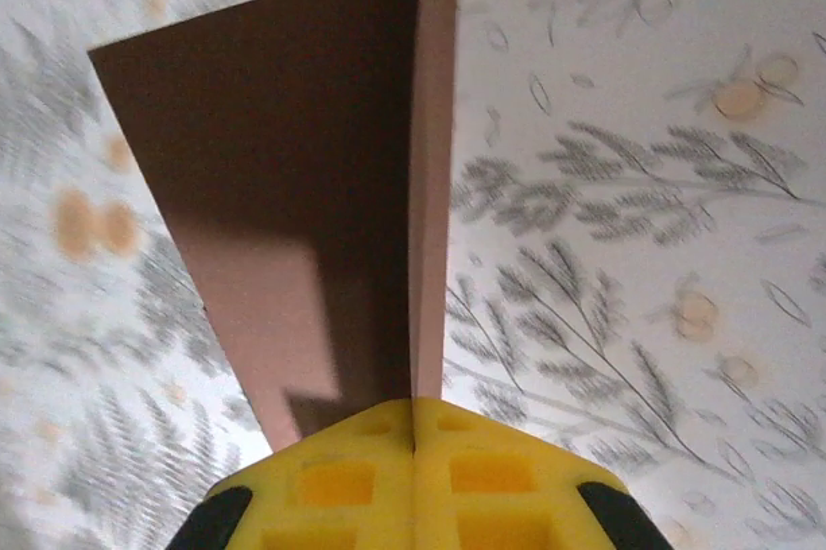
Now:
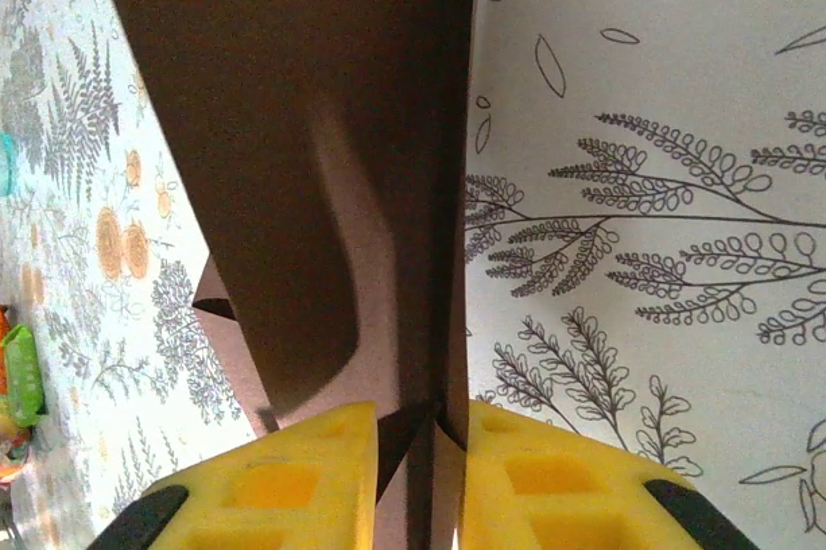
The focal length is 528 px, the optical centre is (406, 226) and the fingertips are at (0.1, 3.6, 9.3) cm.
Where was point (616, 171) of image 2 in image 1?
[580, 157]
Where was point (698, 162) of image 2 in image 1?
[625, 152]
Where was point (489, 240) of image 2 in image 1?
[498, 202]
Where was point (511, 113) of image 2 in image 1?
[514, 121]
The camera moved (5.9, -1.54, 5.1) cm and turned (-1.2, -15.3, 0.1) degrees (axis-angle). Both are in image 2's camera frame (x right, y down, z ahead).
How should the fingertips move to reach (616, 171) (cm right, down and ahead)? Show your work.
In image 1: (580, 157)
Lens distortion: small
Without the rotation = (580, 157) rotated by (1.2, 15.3, -0.1) degrees = (757, 135)
Disparity in x = 757 - 616 = 141 px
Pixels from centre = 757 - 406 = 351 px
Depth = (focal length * move right - pixels from centre * move ahead) / disparity = (528 * 5.9 - 351 * 5.1) / 141 = (3115.2 - 1790.1) / 141 = 1325.1 / 141 = 9.4 cm
Right of the camera = (x - centre x) * depth / focal length = (616 - 406) * 9.4 / 528 = 3.7 cm
Down from the camera = (y - centre y) * depth / focal length = (171 - 226) * 9.4 / 528 = -1.0 cm
From the fingertips = (right, down, depth) - fingertips = (3.7, -1.0, 9.4) - (0.1, 3.6, 9.3) = (3.6, -4.6, 0.1) cm
Between the fingers? no
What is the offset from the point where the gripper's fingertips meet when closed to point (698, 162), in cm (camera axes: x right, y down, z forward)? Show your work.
In image 1: (625, 152)
Lens distortion: small
Without the rotation = (625, 152) rotated by (1.2, 15.3, -0.1) degrees = (817, 126)
Disparity in x = 817 - 698 = 119 px
Pixels from centre = 817 - 406 = 411 px
Depth = (focal length * move right - pixels from centre * move ahead) / disparity = (528 * 5.9 - 411 * 5.1) / 119 = (3115.2 - 2096.1) / 119 = 1019.1 / 119 = 8.6 cm
Right of the camera = (x - centre x) * depth / focal length = (698 - 406) * 8.6 / 528 = 4.8 cm
Down from the camera = (y - centre y) * depth / focal length = (162 - 226) * 8.6 / 528 = -1.0 cm
From the fingertips = (right, down, depth) - fingertips = (4.8, -1.0, 8.6) - (0.1, 3.6, 9.3) = (4.7, -4.6, -0.7) cm
Between the fingers? no
